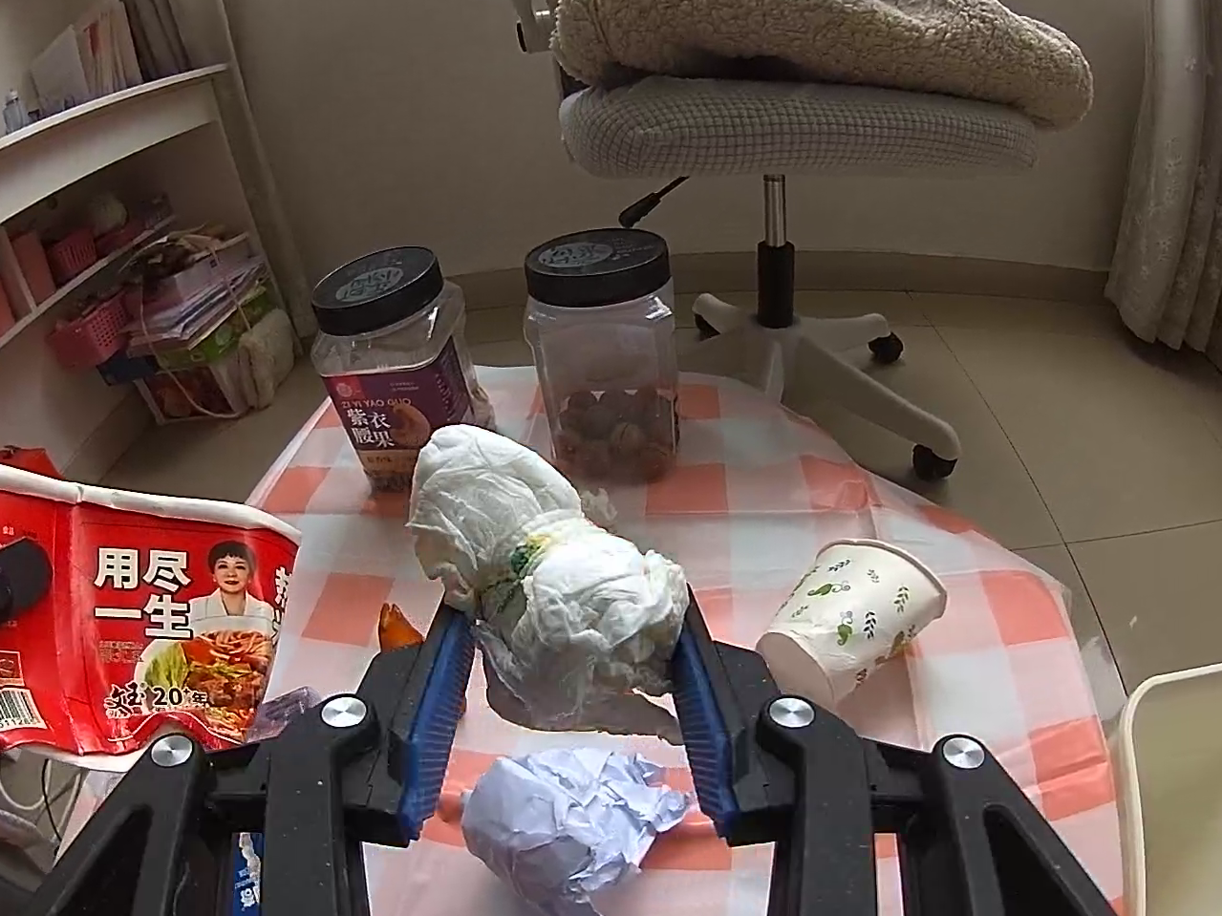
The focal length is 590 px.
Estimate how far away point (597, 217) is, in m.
1.172
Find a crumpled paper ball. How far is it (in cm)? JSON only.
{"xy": [572, 825], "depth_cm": 18.4}
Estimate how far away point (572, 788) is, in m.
0.207
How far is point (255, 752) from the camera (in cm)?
7.2
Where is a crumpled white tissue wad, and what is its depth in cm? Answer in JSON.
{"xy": [551, 578], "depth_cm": 9.7}
